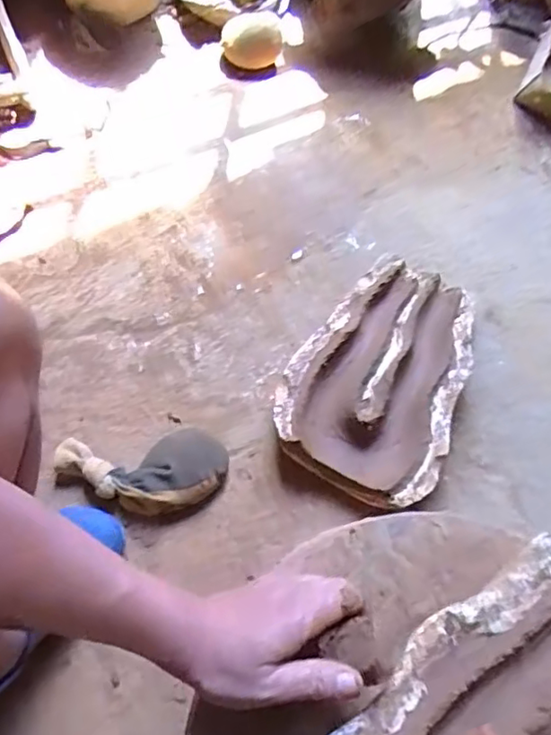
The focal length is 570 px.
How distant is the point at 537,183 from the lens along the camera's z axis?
1031 mm

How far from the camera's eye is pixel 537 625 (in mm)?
450

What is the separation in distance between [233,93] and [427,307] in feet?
1.684

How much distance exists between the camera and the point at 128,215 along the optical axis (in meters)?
0.906

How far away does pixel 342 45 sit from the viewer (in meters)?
1.049

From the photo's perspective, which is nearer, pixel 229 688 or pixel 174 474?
pixel 229 688

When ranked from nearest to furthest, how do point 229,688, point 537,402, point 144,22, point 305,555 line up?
point 229,688
point 305,555
point 537,402
point 144,22

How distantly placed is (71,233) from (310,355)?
425 mm

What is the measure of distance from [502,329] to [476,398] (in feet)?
0.413

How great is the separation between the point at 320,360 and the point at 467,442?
9.73 inches

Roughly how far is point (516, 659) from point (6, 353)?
0.425m

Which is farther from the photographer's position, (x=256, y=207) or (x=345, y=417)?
(x=256, y=207)

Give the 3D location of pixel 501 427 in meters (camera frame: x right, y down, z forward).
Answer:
(0.324, 0.085, 0.862)

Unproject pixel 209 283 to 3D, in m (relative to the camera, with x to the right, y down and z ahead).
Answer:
(-0.102, -0.130, 0.868)

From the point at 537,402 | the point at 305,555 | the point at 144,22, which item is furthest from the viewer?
the point at 144,22

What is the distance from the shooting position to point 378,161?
991 millimetres

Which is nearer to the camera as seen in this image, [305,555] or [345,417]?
[305,555]

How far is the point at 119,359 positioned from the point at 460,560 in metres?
0.512

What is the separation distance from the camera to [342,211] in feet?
3.102

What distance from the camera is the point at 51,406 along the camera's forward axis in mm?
765

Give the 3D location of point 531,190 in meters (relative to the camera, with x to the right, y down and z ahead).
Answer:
(0.444, -0.310, 1.024)

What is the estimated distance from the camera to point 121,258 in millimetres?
861

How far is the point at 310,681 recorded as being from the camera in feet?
1.291
